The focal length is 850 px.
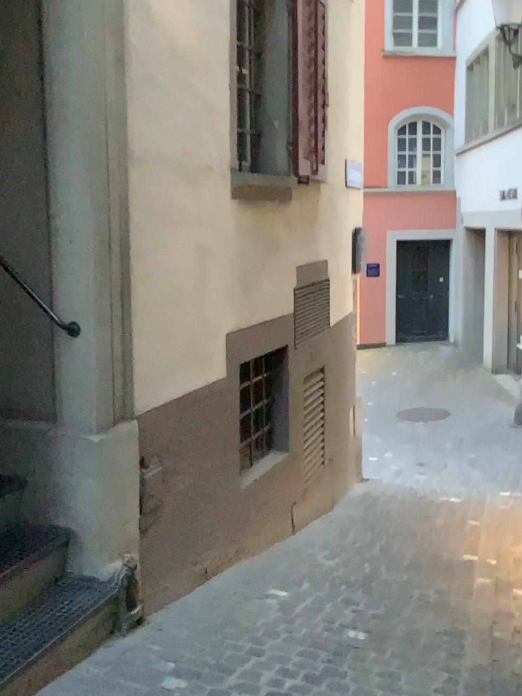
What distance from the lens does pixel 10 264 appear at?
11.2 ft

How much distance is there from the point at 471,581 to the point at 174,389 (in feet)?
6.11

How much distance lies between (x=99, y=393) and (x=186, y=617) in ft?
3.49

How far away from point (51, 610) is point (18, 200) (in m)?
1.56

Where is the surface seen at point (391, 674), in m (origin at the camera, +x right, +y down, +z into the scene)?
(0.49, 1.22, 3.29)

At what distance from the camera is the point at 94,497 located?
3362mm

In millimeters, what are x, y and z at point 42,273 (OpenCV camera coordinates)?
(-876, -300, 3388)

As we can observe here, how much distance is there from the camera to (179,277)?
390 centimetres

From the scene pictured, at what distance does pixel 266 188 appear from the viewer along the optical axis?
4.86 m

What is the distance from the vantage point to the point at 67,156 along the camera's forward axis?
3.18 meters

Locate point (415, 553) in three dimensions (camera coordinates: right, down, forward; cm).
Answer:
(86, 115, 486)

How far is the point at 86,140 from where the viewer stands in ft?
10.3

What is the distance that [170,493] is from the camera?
154 inches

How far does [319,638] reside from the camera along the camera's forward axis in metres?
3.56

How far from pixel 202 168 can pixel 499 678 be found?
2549mm

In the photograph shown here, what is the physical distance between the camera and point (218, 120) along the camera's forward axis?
4.27 meters
